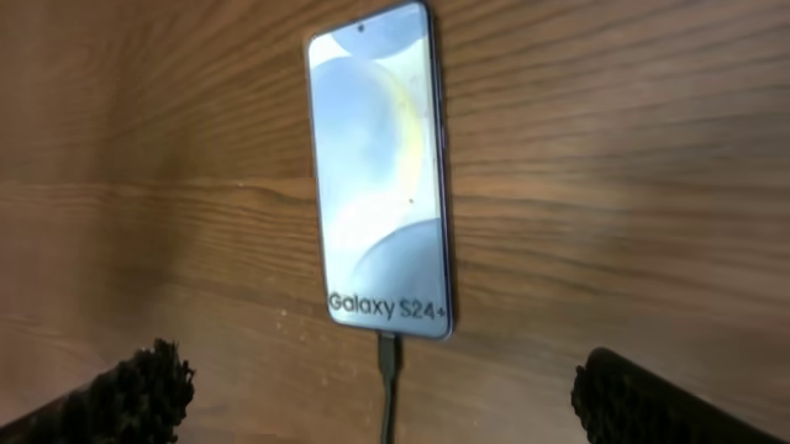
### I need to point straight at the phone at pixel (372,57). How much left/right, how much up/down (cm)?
left: 1, up: 6

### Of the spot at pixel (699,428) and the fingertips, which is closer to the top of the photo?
the fingertips

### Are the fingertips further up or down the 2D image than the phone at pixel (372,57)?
down

